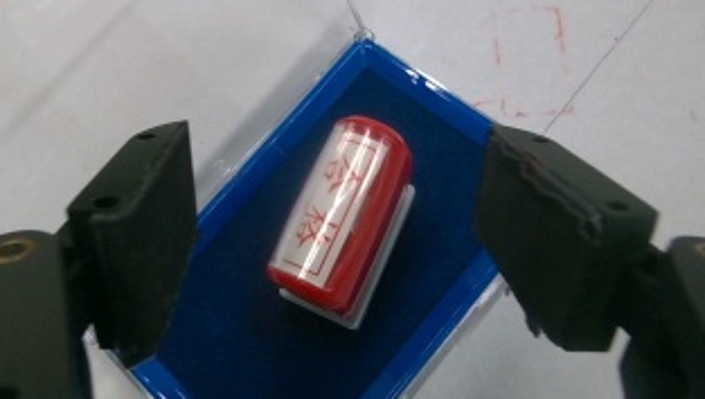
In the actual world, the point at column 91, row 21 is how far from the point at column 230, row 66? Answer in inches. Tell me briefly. 2.7 in
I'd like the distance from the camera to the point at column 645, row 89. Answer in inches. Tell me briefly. About 6.9 in.
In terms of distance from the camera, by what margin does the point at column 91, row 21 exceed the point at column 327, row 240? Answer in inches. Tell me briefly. Looks like 3.0 in.
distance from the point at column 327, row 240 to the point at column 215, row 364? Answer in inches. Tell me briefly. Estimated: 2.3 in.
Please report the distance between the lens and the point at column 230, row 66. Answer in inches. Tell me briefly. That's 7.4 in.
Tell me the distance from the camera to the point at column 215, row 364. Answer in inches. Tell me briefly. Maybe 5.7 in.
